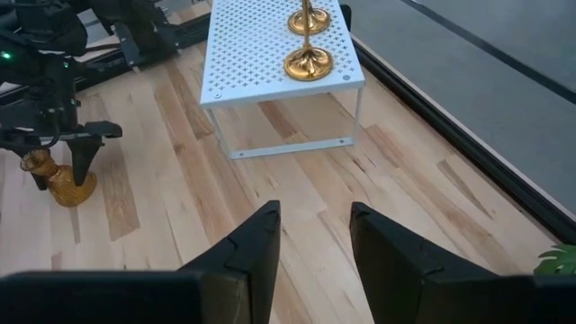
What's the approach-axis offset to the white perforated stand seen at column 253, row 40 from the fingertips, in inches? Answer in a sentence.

Moving straight along its axis, the tool tip reaches the level of the white perforated stand seen at column 253, row 40 after 15.4 in.

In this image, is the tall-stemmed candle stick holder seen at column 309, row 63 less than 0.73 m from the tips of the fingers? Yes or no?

Yes.

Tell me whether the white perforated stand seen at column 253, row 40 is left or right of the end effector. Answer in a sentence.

Relative to my fingers, the white perforated stand seen at column 253, row 40 is on my left.

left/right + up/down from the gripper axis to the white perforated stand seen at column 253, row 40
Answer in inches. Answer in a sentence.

The in-plane displacement from the gripper axis to the white perforated stand seen at column 253, row 40 amounts to 2.6 in to the left and 3.0 in up.

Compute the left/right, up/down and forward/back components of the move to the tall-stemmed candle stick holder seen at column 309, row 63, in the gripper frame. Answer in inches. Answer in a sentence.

Using the gripper's own axes, the move from the fingertips to the tall-stemmed candle stick holder seen at column 309, row 63 is 0.7 in to the right, 1.8 in up and 12.3 in forward.

